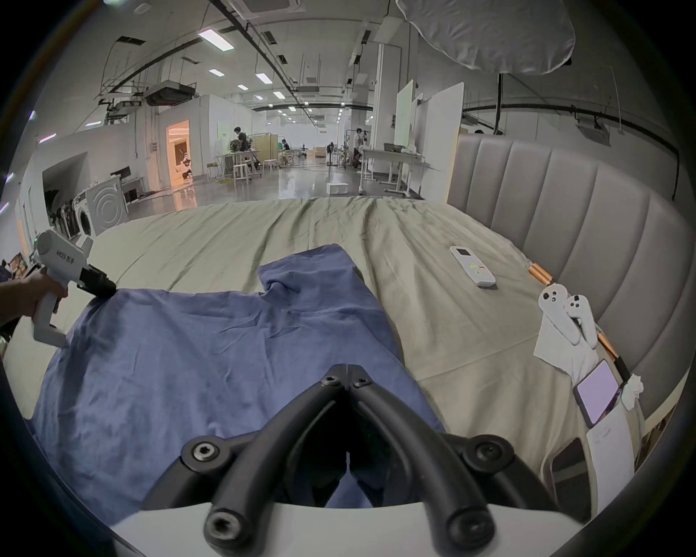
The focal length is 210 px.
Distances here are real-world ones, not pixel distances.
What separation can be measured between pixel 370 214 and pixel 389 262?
283mm

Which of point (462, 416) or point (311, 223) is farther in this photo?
point (311, 223)

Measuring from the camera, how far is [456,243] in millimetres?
472

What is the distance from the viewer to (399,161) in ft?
9.126

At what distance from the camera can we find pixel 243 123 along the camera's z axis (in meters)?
4.976

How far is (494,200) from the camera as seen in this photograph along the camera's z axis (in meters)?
0.550

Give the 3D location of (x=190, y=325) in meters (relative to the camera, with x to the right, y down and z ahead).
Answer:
(-0.204, 0.060, 0.210)

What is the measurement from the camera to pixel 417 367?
0.660ft

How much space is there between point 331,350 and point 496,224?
2.227 feet

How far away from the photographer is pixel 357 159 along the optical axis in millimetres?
5959

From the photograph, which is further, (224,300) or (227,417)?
(224,300)

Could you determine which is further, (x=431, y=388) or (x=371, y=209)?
(x=371, y=209)

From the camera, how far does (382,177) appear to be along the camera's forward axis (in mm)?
4715

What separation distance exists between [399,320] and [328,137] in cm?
720.5

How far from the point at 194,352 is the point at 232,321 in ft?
0.204

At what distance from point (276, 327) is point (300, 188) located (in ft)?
12.282

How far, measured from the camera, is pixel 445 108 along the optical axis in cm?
188.1

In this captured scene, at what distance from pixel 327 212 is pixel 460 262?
0.405 metres

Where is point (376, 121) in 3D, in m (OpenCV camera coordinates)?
(0.745, -4.129, 4.356)

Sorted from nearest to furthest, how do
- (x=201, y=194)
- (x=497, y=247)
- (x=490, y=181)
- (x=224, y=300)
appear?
(x=224, y=300)
(x=497, y=247)
(x=490, y=181)
(x=201, y=194)

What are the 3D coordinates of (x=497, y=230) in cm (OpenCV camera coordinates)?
(49.9, -16.1, 56.0)

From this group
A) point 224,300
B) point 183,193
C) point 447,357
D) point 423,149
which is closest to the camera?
point 447,357

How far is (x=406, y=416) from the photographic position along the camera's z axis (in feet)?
0.202
